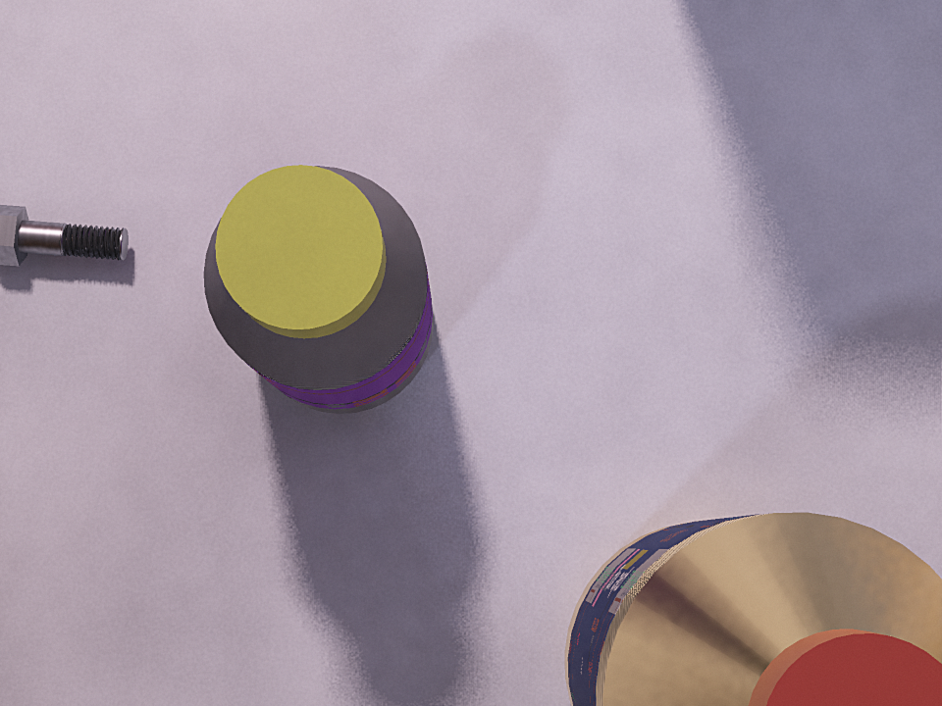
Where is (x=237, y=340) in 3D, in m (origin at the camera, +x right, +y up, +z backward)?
(-0.045, 0.002, -0.328)

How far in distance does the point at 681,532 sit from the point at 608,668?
0.048 metres

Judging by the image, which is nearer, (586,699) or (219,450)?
(586,699)

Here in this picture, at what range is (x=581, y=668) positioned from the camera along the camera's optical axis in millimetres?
337

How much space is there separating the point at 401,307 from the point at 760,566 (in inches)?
3.61

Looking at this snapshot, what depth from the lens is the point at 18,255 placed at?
0.399 m

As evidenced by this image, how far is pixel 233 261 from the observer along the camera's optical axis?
11.93 inches

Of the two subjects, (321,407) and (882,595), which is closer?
(882,595)

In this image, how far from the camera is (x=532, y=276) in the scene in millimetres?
407

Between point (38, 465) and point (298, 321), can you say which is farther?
point (38, 465)

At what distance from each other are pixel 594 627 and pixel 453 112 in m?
0.142

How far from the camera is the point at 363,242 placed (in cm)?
30.3

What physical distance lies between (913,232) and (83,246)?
7.80 inches

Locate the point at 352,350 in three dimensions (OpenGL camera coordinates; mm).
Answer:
(-23, 0, -324)

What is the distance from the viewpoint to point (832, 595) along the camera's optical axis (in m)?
0.263

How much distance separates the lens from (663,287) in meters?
0.407

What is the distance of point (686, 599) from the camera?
0.276 m

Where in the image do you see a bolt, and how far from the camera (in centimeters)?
(55, 238), 39.7 centimeters
